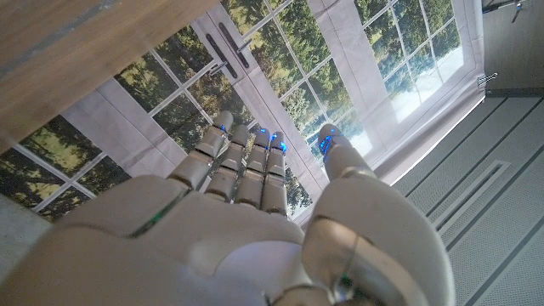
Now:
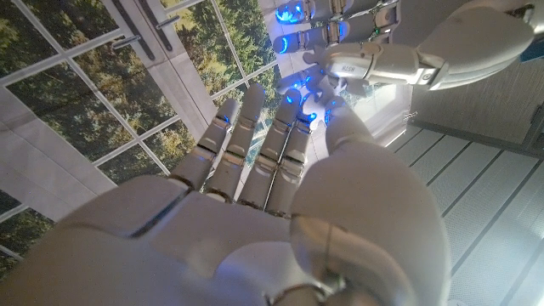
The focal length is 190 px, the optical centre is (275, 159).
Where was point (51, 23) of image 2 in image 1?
[175, 67]
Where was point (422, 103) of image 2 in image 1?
[499, 63]
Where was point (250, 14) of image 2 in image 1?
[304, 21]
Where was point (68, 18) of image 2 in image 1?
[184, 60]
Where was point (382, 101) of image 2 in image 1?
[447, 70]
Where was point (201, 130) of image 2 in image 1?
[273, 129]
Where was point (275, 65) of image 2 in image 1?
[330, 59]
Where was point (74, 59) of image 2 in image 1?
[187, 89]
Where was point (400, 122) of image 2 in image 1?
[476, 89]
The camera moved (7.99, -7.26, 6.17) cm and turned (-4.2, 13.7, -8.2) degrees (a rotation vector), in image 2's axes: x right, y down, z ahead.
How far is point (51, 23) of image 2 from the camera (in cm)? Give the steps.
Same point in image 1: (175, 67)
Lens distortion: small, but non-square pixels can throw off triangulation
Estimated depth ≈ 36.3 cm
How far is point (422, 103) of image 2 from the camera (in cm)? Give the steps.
Same point in image 1: (499, 63)
Lens distortion: small, but non-square pixels can throw off triangulation
Estimated depth ≈ 187.0 cm
